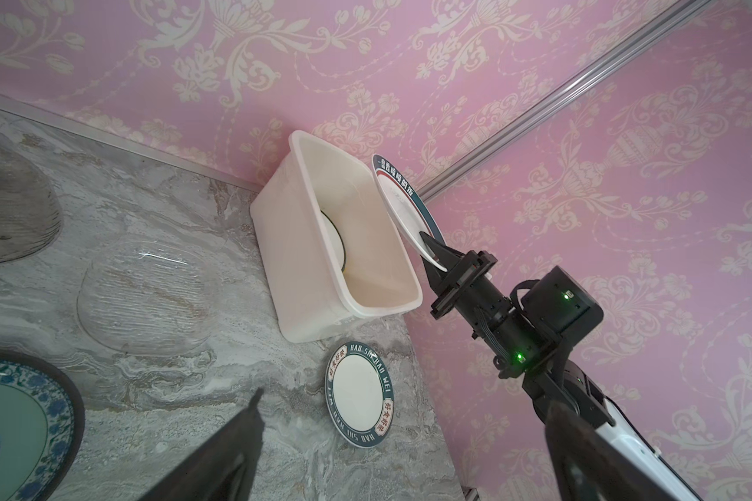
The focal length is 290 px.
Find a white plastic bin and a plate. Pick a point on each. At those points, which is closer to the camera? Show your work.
White plastic bin: pixel (328, 300), depth ≈ 44.0 cm
Plate: pixel (360, 389), depth ≈ 58.2 cm
Compare the depths: 44.0 < 58.2
Closer to the camera: white plastic bin
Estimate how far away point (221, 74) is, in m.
0.44
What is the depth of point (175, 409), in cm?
34.6
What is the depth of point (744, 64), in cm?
57.0
